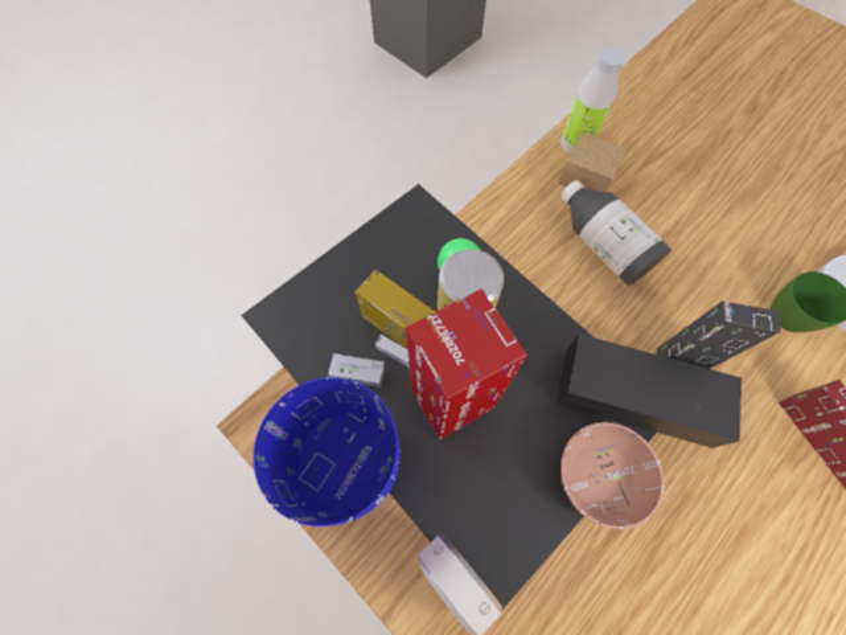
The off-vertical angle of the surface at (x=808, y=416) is 0°.
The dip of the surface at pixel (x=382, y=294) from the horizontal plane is 0°.
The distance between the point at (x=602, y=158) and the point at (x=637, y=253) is 158mm.
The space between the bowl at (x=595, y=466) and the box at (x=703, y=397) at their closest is 15mm.
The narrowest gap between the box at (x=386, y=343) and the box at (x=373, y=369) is 14mm.
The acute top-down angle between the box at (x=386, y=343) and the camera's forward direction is 59°.
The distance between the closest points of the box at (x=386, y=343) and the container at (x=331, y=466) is 72mm.
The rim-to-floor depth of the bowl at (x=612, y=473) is 32mm.
